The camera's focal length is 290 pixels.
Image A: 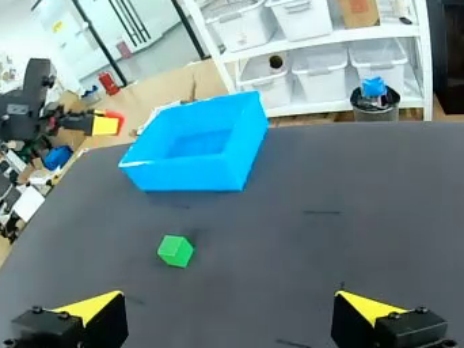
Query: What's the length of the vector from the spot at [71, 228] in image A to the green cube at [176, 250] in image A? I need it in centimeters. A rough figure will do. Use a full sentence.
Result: distance from the spot at [71, 228] in image A to the green cube at [176, 250] in image A is roughly 35 cm
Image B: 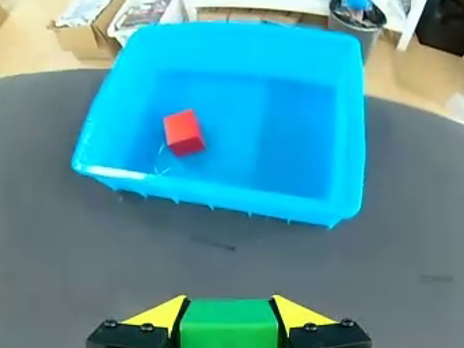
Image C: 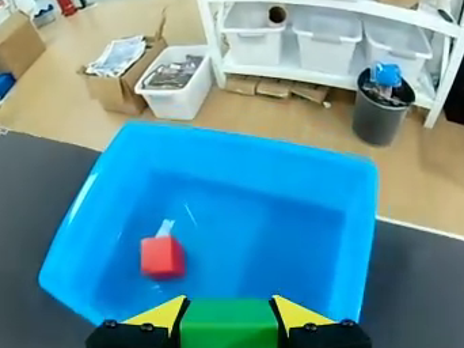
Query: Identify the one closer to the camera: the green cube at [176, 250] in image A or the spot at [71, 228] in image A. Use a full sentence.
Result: Between the spot at [71, 228] in image A and the green cube at [176, 250] in image A, the nearer to the camera turns out to be the green cube at [176, 250] in image A.
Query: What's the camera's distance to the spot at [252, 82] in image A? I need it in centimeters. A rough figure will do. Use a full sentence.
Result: Along the camera's viewing axis, the spot at [252, 82] in image A is 158 cm out.
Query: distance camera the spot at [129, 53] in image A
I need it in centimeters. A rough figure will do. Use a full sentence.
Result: The spot at [129, 53] in image A lies at roughly 380 cm from the camera.
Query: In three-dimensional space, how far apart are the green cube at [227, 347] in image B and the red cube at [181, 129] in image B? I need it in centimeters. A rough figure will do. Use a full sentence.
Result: The vector from the green cube at [227, 347] in image B to the red cube at [181, 129] in image B has a length of 20 cm.
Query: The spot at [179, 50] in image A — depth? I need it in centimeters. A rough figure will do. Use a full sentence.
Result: In camera coordinates, the spot at [179, 50] in image A has a depth of 361 cm.
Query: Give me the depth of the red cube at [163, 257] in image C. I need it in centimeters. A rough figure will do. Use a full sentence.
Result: The estimated depth of the red cube at [163, 257] in image C from the camera is 21 cm.
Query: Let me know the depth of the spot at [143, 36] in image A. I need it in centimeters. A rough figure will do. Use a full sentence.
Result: The camera's distance to the spot at [143, 36] in image A comes out to 355 cm.
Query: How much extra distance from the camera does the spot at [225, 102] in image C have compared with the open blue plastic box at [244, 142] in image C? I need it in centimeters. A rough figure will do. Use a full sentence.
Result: The spot at [225, 102] in image C is more remote from the camera than the open blue plastic box at [244, 142] in image C by 124 cm.
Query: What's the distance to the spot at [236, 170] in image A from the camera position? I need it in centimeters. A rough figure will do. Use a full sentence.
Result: From the lens, the spot at [236, 170] in image A is about 40 cm away.
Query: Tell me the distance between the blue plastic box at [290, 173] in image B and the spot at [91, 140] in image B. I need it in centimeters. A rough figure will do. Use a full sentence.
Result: The estimated distance from the spot at [91, 140] in image B to the blue plastic box at [290, 173] in image B is 18 cm.
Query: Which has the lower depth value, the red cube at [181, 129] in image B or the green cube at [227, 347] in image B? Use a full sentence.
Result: Comparing the red cube at [181, 129] in image B with the green cube at [227, 347] in image B, the nearer to the camera is the green cube.
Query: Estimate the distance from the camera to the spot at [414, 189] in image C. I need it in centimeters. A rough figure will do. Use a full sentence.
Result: The depth of the spot at [414, 189] in image C is 99 cm.
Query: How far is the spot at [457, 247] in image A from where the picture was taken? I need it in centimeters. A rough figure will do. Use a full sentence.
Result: The camera sees the spot at [457, 247] in image A at a depth of 22 cm.
